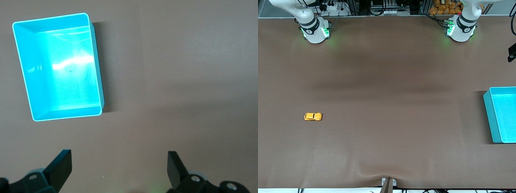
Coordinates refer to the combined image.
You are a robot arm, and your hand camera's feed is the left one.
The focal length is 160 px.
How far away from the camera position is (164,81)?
24.22 inches

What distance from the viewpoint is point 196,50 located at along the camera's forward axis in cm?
59.3

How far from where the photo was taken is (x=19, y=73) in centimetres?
62.8

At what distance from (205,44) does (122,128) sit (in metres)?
0.441

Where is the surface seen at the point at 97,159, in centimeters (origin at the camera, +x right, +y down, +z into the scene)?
(-13.2, 26.1, 67.6)

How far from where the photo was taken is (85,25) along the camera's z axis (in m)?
0.587

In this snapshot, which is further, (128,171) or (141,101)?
(128,171)

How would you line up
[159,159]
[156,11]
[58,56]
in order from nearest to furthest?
[156,11]
[58,56]
[159,159]

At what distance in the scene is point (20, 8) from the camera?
1.937ft

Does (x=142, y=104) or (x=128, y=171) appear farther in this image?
(x=128, y=171)

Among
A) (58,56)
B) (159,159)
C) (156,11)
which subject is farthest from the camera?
(159,159)

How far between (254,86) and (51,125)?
80.4 cm

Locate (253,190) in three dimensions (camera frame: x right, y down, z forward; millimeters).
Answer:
(524, 398, 677)

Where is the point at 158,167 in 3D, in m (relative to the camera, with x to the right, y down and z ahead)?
(0.123, 0.298, 0.674)

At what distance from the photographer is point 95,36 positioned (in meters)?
0.589

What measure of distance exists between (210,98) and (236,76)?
0.397ft

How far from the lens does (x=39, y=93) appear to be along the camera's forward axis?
597mm

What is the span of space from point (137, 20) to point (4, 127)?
0.678 meters

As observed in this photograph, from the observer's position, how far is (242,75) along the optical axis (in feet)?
1.975

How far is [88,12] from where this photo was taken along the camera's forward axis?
585mm

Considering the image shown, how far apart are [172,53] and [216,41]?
0.164 meters

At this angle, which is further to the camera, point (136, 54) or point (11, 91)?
point (11, 91)

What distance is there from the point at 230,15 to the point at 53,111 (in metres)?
0.740
